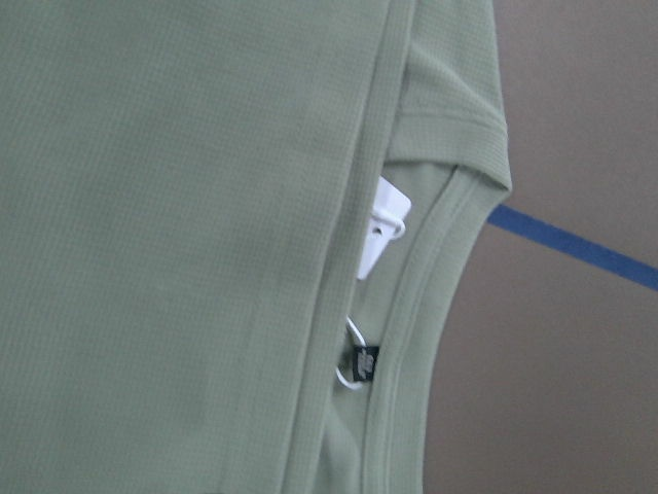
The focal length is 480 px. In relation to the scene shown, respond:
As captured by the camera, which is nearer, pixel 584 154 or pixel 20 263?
pixel 20 263

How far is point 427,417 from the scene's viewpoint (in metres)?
0.195

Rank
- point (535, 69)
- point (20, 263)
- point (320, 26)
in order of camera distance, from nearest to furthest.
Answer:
1. point (20, 263)
2. point (320, 26)
3. point (535, 69)

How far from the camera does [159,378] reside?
0.171 meters

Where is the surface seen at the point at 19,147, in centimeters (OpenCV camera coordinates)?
(-10.9, -3.4, 16.6)

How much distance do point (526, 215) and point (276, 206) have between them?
4.32 inches

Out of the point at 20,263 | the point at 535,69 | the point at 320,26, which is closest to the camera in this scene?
the point at 20,263

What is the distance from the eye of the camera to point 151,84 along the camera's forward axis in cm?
17.1

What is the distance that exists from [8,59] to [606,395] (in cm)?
27.3

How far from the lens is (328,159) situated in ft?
0.595

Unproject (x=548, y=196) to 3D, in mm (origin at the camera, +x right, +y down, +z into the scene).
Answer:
(96, -22, 210)

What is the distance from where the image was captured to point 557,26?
0.209 metres

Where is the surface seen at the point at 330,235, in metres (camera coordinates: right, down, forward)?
(0.000, -0.004, 0.183)

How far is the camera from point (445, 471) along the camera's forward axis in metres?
0.197

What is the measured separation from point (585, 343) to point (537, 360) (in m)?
0.025

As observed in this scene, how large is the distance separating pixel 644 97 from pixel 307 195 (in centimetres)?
16.9

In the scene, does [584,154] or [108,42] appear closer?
[108,42]

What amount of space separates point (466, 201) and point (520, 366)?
0.077 metres

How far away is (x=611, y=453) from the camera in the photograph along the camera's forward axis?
21.4 centimetres

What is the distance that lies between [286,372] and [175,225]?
68 millimetres

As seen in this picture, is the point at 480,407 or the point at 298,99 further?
the point at 480,407

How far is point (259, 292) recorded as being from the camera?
17.9 centimetres

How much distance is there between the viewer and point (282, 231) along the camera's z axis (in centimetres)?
17.8
